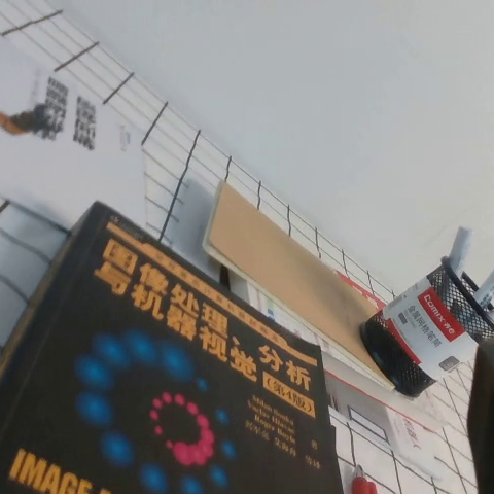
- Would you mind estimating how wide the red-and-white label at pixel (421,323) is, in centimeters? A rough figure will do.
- Close to 5 cm.
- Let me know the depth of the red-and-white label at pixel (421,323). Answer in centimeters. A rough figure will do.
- I'd say 53 cm.
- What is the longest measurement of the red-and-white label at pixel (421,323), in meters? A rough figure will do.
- I'd say 0.07 m.
